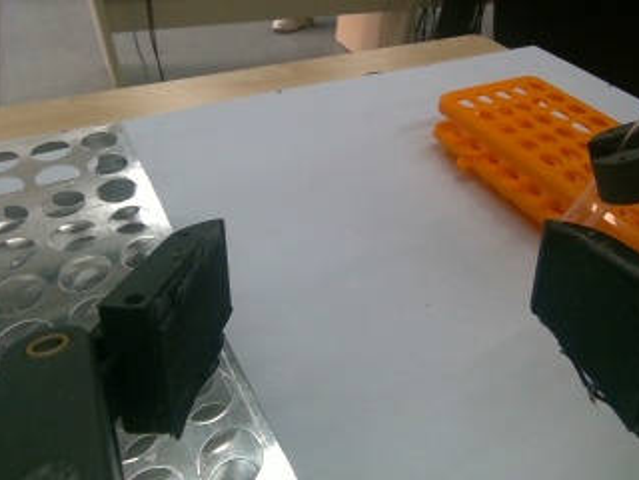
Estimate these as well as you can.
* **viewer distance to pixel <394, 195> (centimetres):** 34
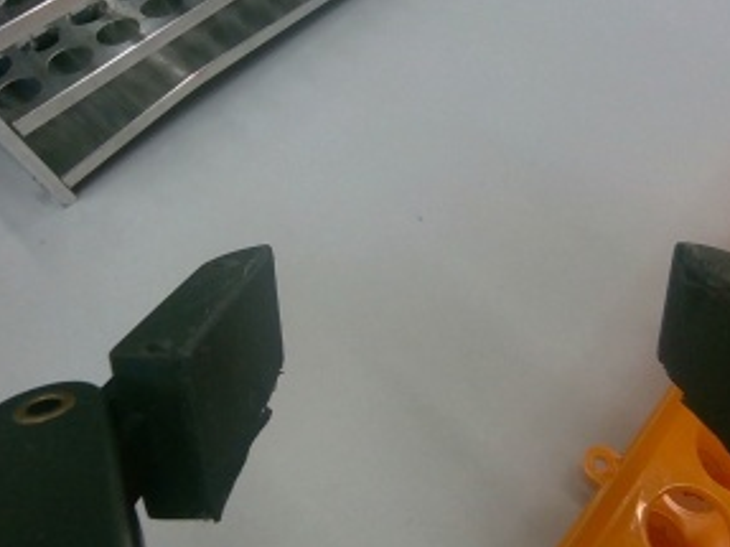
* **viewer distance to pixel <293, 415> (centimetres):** 19
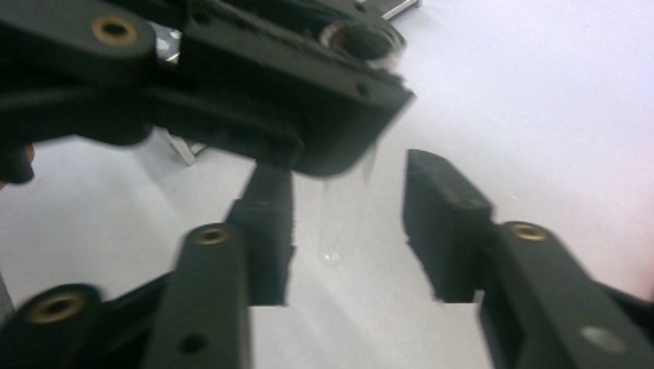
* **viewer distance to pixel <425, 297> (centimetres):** 18
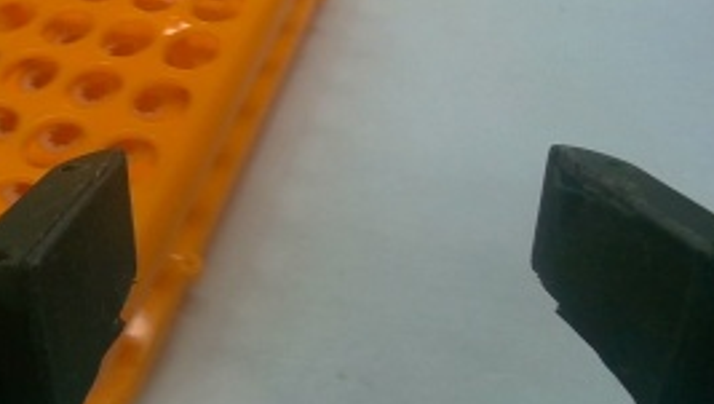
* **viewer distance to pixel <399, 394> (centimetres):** 17
